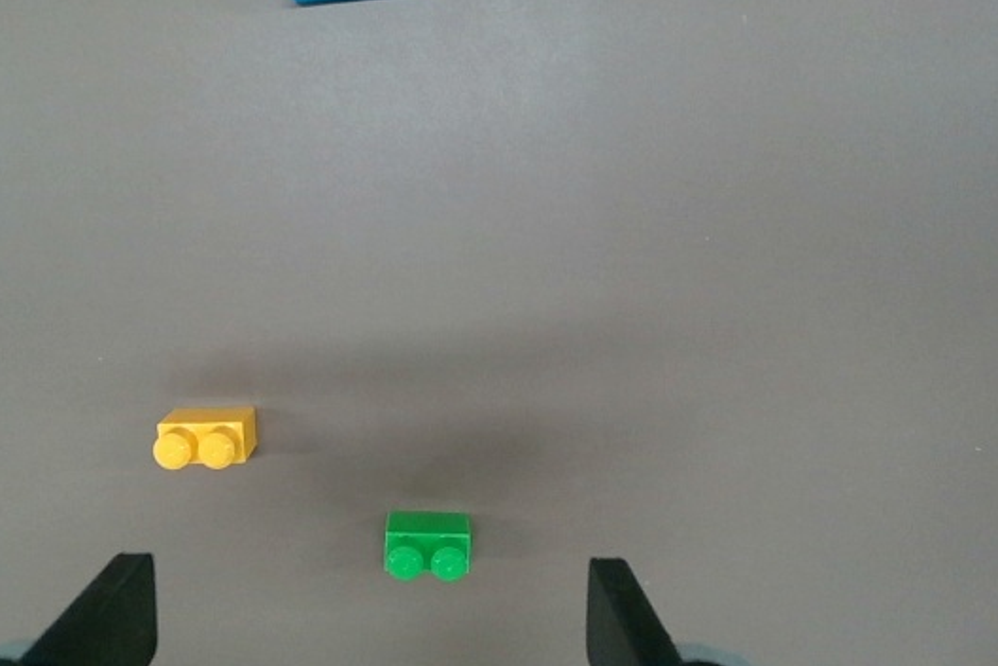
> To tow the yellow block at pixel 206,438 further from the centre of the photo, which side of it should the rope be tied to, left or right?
left
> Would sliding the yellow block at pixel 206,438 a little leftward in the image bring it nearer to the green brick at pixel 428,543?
no
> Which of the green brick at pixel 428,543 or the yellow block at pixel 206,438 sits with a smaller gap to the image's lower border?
the green brick
